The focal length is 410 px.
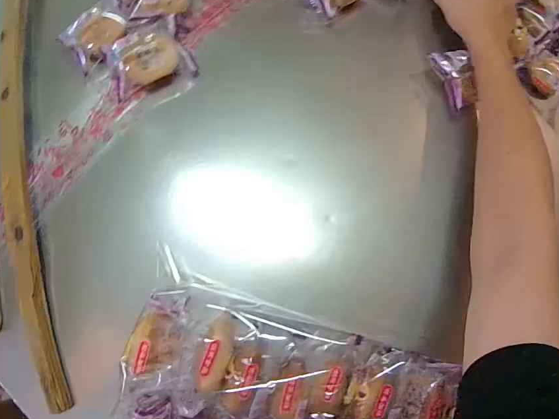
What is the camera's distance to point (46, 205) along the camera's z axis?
36.4 cm

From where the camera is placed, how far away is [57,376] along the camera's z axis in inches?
12.24

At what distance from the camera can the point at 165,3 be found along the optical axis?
1.321 feet

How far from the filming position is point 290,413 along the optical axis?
0.270 meters

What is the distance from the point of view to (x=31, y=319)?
312 mm

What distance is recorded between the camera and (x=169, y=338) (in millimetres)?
286

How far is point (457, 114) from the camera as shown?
0.394 meters

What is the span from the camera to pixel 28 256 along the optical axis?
0.329m

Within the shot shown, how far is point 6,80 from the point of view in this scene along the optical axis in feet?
1.187
